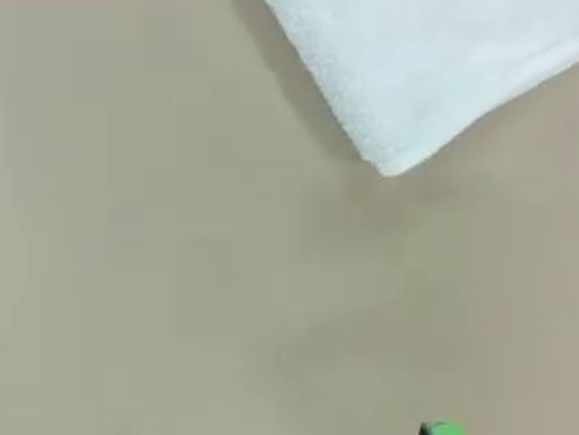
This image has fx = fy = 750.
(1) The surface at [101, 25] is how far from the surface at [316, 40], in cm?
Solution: roughly 8.2 cm
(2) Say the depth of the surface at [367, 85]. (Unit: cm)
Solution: Maybe 28.7 cm.
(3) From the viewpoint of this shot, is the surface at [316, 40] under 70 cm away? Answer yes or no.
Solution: yes
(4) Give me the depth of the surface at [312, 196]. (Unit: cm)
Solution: Depth: 29.7 cm.
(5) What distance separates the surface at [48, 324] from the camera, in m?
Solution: Its depth is about 0.305 m.
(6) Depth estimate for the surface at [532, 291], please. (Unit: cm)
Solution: Depth: 31.3 cm.
